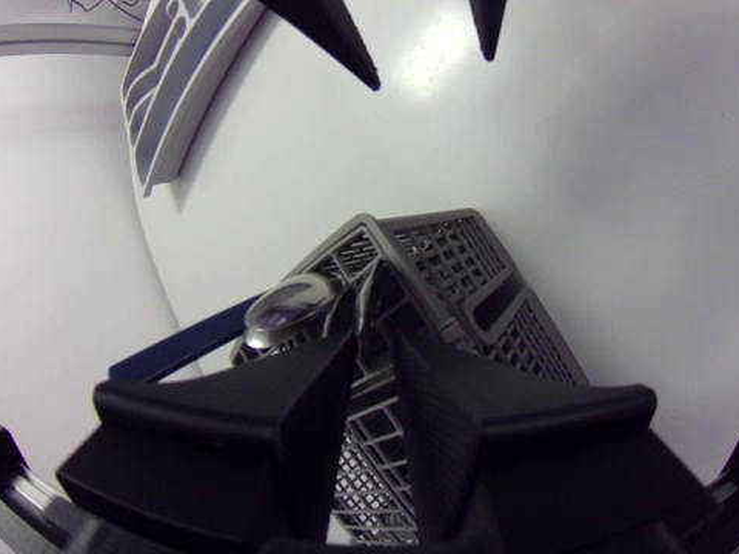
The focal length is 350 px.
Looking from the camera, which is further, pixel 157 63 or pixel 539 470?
pixel 157 63

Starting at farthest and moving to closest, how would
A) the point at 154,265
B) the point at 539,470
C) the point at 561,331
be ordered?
the point at 154,265, the point at 561,331, the point at 539,470

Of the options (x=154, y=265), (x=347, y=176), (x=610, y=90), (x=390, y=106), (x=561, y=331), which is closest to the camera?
(x=610, y=90)

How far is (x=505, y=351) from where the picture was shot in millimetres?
148

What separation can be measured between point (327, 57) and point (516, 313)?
251mm

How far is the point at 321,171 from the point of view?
286 millimetres

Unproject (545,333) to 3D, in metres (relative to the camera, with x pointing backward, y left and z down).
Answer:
(-0.184, -0.103, 0.034)

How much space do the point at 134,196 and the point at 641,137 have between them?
850 millimetres

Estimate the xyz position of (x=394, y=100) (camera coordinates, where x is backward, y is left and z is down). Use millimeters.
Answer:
(-231, -18, -128)

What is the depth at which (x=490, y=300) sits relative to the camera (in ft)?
0.54

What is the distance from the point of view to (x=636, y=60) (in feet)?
0.42

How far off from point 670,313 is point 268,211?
351 millimetres

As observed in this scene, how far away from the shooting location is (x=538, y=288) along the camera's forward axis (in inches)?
8.03

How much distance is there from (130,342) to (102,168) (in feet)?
1.42

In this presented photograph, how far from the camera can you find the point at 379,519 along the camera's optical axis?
16.1 centimetres

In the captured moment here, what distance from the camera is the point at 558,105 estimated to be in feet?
0.55

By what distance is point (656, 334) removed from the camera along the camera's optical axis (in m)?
0.16

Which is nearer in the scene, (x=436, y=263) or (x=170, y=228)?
(x=436, y=263)

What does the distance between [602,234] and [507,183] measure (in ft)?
0.22

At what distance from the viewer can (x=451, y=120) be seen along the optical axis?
211 millimetres

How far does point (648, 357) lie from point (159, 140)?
626 mm

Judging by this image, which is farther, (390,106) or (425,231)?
(390,106)

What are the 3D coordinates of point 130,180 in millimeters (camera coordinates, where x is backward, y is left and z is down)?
(-648, 557, -211)
